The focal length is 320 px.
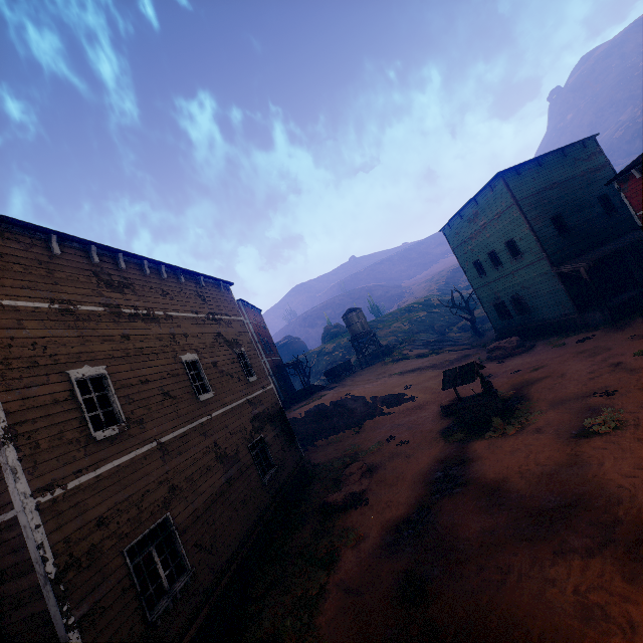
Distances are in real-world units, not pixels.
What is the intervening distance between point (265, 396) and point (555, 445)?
11.6m

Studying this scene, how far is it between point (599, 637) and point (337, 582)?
213 inches

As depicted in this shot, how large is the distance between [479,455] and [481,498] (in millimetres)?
2486

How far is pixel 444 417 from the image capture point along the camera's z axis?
1600cm

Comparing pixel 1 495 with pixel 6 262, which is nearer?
pixel 1 495

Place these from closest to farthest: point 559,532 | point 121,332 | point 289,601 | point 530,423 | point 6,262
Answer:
point 559,532
point 6,262
point 289,601
point 121,332
point 530,423

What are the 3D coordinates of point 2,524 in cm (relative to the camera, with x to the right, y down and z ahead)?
(-554, 353, 559)

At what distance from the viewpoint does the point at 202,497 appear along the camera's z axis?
30.3 feet

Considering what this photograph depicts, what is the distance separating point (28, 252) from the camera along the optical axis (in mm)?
7734

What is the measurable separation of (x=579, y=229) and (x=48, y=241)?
27159mm

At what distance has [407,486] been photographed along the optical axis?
11.0 metres

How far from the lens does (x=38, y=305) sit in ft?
24.1

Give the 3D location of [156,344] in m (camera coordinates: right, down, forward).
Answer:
(-5.32, 0.73, 10.35)

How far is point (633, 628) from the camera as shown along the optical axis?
4422 mm

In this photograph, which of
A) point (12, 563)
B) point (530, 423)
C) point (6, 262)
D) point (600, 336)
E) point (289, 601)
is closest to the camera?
point (12, 563)

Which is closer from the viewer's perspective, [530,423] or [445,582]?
[445,582]

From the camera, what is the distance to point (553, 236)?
67.4ft

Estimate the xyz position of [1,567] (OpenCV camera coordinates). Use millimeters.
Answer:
(-5544, 4256, 5570)

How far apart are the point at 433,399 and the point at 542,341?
9315 mm

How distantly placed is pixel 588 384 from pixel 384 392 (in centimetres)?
1242

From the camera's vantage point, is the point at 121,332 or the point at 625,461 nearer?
the point at 625,461

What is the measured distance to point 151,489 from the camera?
787cm

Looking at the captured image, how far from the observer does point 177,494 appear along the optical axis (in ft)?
27.8
